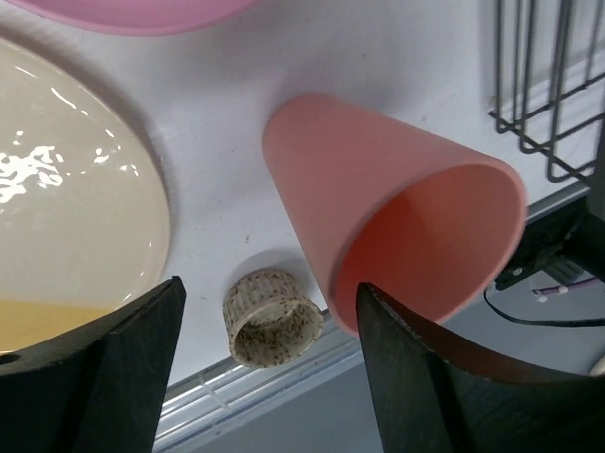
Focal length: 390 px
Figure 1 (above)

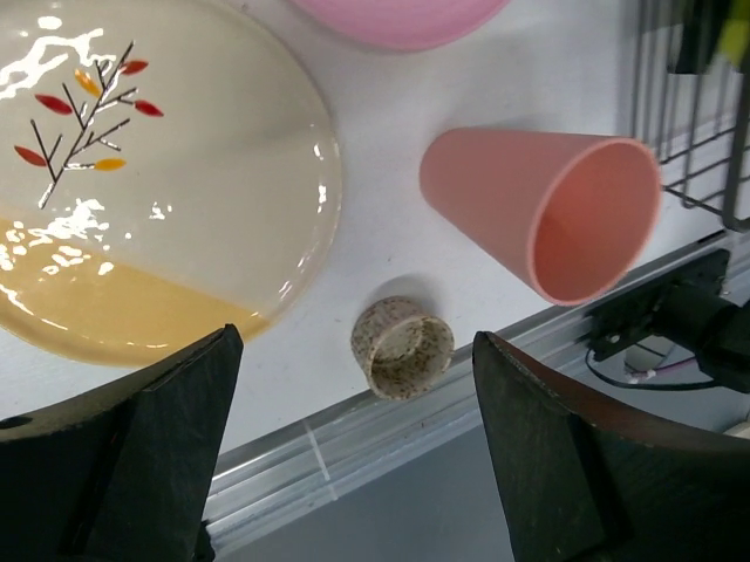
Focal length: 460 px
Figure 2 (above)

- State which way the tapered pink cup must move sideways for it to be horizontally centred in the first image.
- left
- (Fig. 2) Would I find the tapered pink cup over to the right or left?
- right
